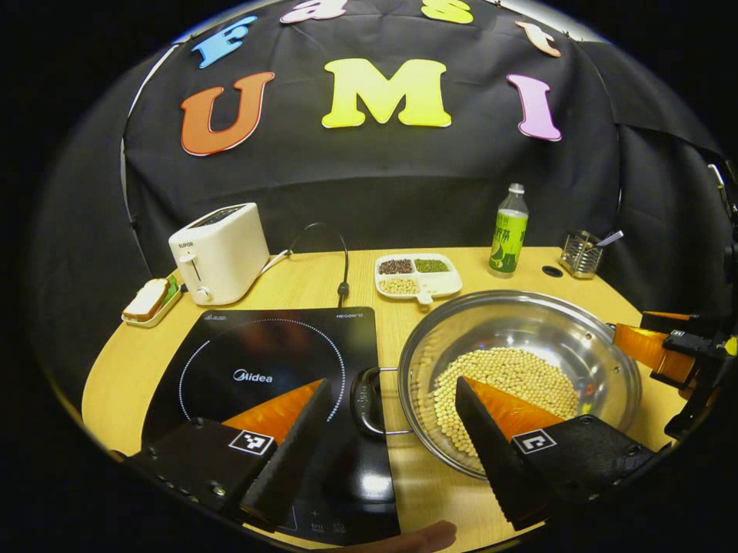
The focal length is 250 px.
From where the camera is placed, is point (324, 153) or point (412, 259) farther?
point (324, 153)

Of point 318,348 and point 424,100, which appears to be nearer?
point 318,348

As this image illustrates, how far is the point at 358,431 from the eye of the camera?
0.161 m

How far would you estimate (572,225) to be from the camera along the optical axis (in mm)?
570

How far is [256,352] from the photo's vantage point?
0.245 meters

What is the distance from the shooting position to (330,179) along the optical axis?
23.87 inches

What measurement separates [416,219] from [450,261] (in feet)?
0.793

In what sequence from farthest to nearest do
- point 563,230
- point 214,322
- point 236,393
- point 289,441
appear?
point 563,230 → point 214,322 → point 236,393 → point 289,441

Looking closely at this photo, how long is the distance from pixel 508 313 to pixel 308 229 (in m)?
0.564

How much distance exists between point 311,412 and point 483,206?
69.0 centimetres

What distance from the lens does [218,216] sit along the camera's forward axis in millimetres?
441

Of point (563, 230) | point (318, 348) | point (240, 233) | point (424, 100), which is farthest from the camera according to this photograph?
point (563, 230)

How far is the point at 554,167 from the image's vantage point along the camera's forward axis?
0.521 m

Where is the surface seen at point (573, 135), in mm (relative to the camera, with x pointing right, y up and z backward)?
(642, 543, -457)

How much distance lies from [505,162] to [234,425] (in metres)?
0.777

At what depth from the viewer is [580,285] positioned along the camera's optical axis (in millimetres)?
391

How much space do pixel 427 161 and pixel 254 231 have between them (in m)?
0.474

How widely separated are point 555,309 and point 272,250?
0.710 m

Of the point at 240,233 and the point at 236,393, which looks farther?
the point at 240,233

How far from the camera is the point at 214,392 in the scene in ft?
0.611

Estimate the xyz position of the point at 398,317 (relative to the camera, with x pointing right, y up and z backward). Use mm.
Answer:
(43, -69, -356)

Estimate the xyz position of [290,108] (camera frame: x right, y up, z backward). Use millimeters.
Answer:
(-232, 517, -497)

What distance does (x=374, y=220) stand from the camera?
667 mm
